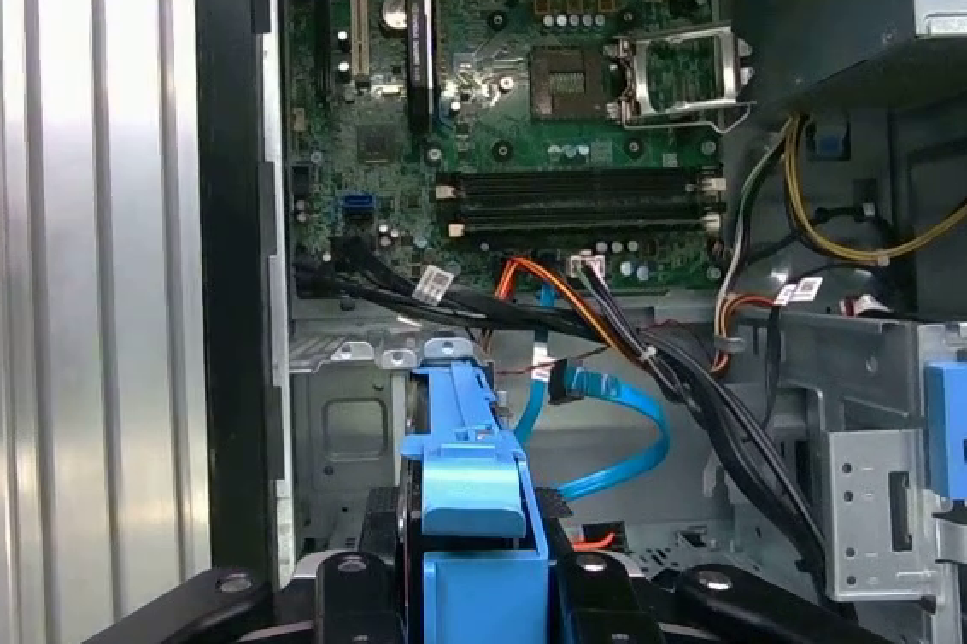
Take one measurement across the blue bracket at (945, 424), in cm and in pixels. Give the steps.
True size ≈ 4.6 cm
Edge pixels: (945, 364), (945, 496)
Size in the image = 496 − 364 = 132 px
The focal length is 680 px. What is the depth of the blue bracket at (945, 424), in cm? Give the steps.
Distance from the camera = focal length × true size ÷ size in the image = 680 × 4.6 ÷ 132 = 23.7 cm
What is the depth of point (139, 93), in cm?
40.0
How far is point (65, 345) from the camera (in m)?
0.40
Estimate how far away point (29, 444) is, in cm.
39.6
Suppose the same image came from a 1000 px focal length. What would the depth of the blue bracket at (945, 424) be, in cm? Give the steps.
Distance from the camera = focal length × true size ÷ size in the image = 1000 × 4.6 ÷ 132 = 34.8 cm
